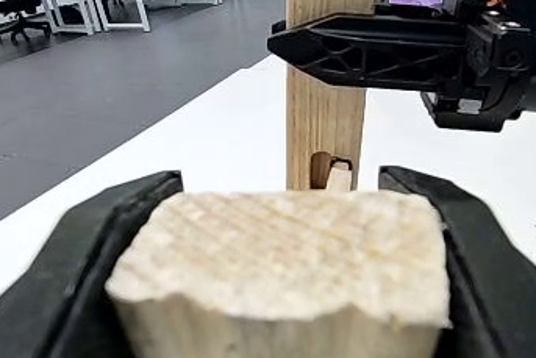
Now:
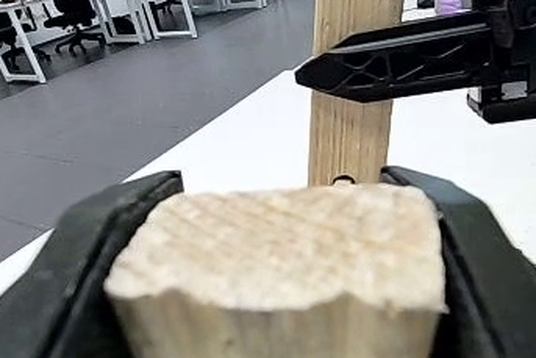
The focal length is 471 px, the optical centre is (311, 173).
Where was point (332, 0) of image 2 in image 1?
moved
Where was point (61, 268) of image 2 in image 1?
on the gripper
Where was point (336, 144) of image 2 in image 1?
moved
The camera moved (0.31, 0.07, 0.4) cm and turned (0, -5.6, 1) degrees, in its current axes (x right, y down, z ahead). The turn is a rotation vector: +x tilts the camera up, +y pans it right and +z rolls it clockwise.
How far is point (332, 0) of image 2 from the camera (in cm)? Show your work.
Match in image 1: it moved, so can't triangulate
Depth by eye ≈ 19.7 cm
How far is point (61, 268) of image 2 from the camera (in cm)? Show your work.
Match in image 1: it moves with the camera, so can't triangulate
Depth by eye ≈ 6.1 cm
